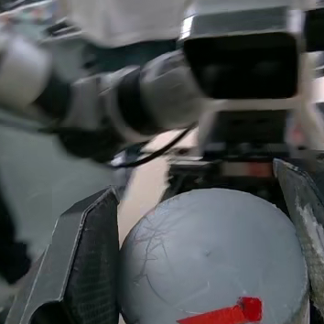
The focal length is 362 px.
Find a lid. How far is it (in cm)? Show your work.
Location: (209, 263)
Edge pixels: (119, 287), (305, 261)
Size in pixels = √((305 - 119)² + (287 - 261)²) = 188 px
Real size ≈ 4.2 cm
Distance = focal length × real size / size in pixels = 362 × 4.2 / 188 = 8.1 cm
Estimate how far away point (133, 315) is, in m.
0.077
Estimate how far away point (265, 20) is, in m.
0.116
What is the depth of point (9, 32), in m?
0.294
